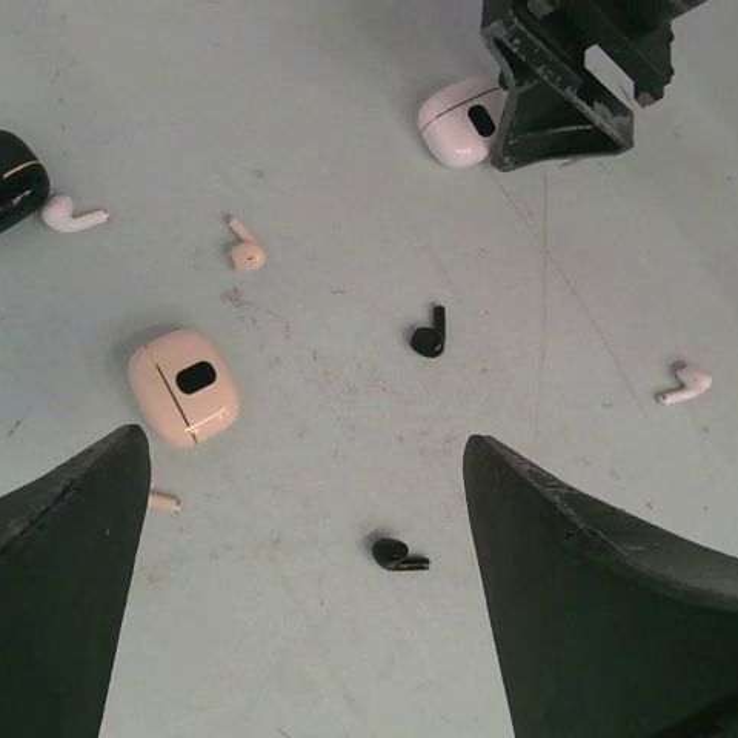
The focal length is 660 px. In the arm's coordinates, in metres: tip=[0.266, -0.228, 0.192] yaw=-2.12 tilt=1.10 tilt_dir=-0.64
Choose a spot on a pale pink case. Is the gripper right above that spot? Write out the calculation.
Pale pink case: at (182, 380)
Spot straight below the gripper: (242, 484)
Offset right in the picture ≈ -0.030 m
Offset up in the picture ≈ 0.046 m
Picture right, in the arm's axes = (cos(yaw), sin(yaw)) = (cos(-2.12), sin(-2.12)) = (-0.522, -0.853)
Picture up, in the arm's axes = (-sin(yaw), cos(yaw)) = (0.853, -0.522)
Move = offset right × picture right + offset up × picture up = -0.030 × (-0.522, -0.853) + 0.046 × (0.853, -0.522) = (0.055, 0.002) m
New position = tip + move = (0.266, -0.228) + (0.055, 0.002) = (0.321, -0.226) m
Length of the move = √(0.055² + 0.002²) = 0.055 m
Lined up (within 0.02 m)? 0.055 ≥ 0.02, so no
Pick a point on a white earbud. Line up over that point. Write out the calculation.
White earbud: at (59, 216)
Spot straight below the gripper: (242, 484)
Offset right in the picture ≈ -0.094 m
Offset up in the picture ≈ 0.130 m
Picture right, in the arm's axes = (cos(yaw), sin(yaw)) = (cos(-2.12), sin(-2.12)) = (-0.522, -0.853)
Picture up, in the arm's axes = (-sin(yaw), cos(yaw)) = (0.853, -0.522)
Move = offset right × picture right + offset up × picture up = -0.094 × (-0.522, -0.853) + 0.130 × (0.853, -0.522) = (0.160, 0.012) m
New position = tip + move = (0.266, -0.228) + (0.160, 0.012) = (0.426, -0.216) m
Length of the move = √(0.160² + 0.012²) = 0.160 m
Lined up before moving (within 0.02 m)? 0.160 ≥ 0.02, so no
